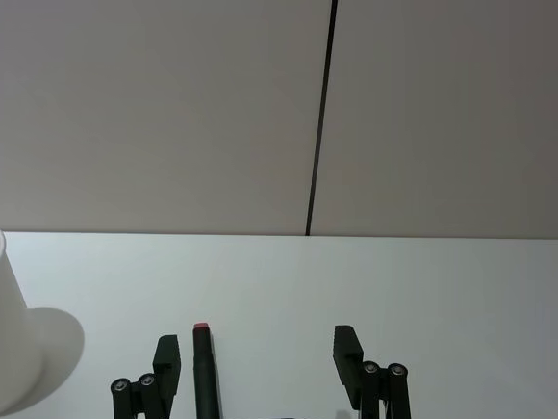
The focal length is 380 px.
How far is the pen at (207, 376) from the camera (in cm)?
28.1
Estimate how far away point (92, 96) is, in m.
0.31
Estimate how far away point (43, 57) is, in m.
0.29
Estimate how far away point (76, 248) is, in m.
0.38
